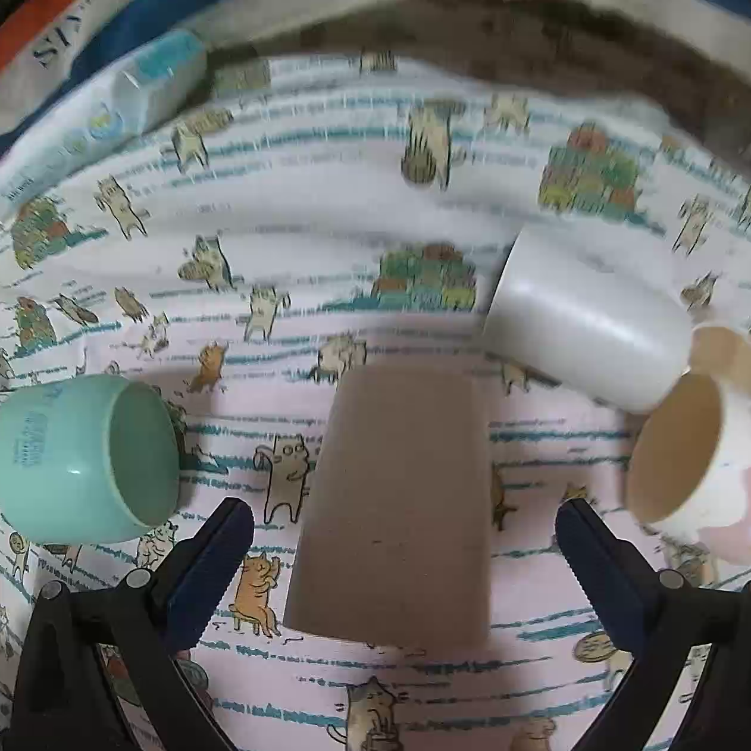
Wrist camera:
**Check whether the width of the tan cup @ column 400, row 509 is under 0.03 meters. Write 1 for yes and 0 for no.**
0

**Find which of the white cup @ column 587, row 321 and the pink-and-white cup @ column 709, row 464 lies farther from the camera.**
The white cup is the more distant one.

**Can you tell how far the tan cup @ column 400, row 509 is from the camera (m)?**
Somewhere near 0.109 meters.

